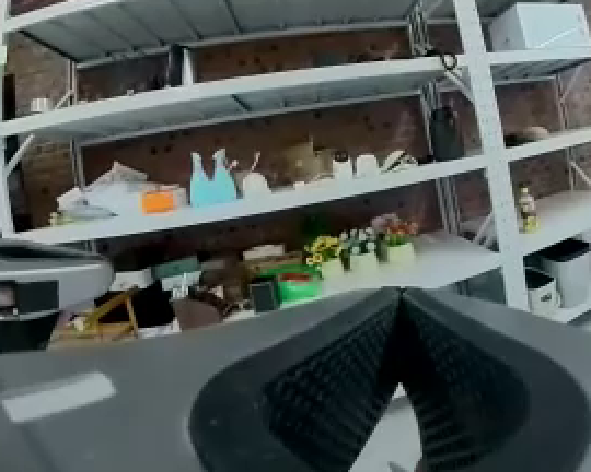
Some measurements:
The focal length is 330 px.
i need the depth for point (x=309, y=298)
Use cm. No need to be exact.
131 centimetres
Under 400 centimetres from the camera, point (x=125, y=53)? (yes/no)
yes
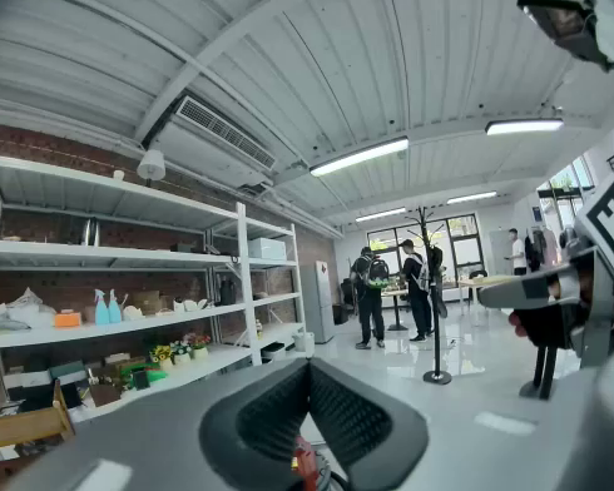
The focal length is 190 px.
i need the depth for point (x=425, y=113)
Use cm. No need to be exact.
182 centimetres
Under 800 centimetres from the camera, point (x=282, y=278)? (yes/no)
yes
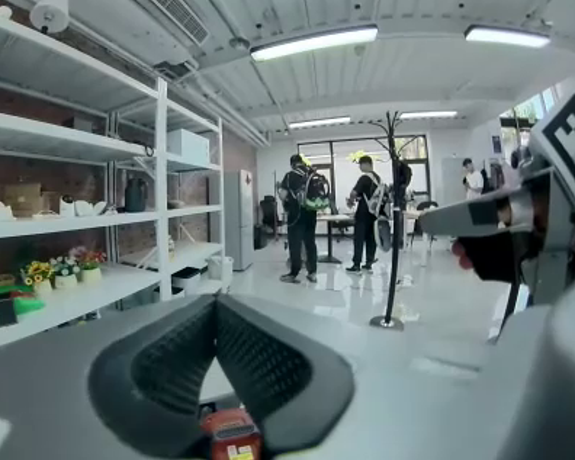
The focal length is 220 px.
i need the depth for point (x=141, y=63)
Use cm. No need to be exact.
135 centimetres
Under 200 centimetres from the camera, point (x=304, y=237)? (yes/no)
no
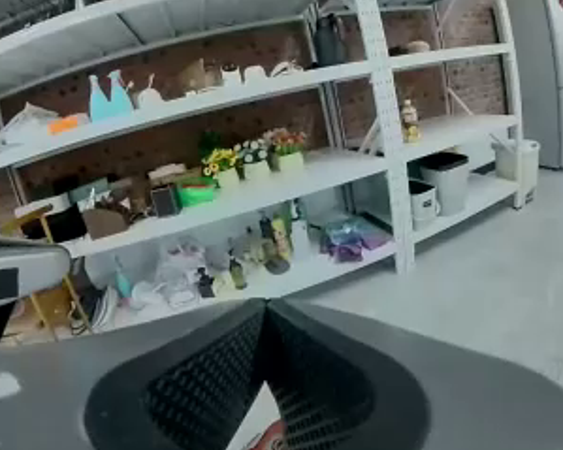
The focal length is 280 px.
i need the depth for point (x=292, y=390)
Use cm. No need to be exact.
11 centimetres
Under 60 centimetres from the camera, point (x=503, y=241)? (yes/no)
no
